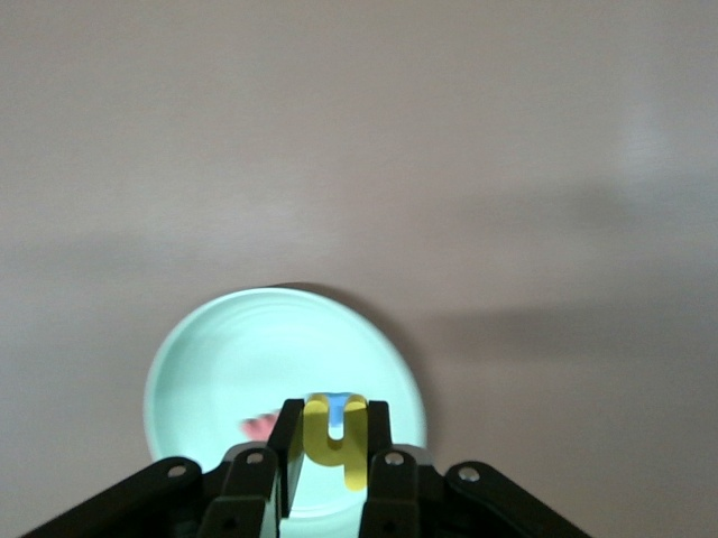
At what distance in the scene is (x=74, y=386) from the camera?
1.161 ft

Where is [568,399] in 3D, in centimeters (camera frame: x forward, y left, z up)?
(30.3, -14.4, -8.8)

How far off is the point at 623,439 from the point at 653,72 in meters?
0.246

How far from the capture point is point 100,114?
325 mm

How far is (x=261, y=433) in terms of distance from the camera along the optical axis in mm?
326

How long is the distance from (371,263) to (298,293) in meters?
0.056

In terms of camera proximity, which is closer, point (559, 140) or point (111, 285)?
point (559, 140)

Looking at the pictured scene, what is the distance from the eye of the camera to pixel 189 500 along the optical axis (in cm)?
10.7

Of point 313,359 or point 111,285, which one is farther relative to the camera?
point 111,285

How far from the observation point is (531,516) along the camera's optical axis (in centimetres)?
9.5

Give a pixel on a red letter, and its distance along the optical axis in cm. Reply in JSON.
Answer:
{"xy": [261, 425], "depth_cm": 32.7}

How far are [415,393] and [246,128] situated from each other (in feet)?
0.747

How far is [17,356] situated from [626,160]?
1.596 ft

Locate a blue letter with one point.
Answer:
(333, 401)

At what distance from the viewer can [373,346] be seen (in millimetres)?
294

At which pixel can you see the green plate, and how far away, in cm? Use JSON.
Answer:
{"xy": [223, 349], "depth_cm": 32.3}

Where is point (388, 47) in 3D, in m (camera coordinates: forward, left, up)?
(0.293, -0.018, 0.153)

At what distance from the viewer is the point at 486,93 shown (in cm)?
28.8

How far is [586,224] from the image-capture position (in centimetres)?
28.9

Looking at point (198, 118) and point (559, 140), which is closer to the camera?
point (559, 140)
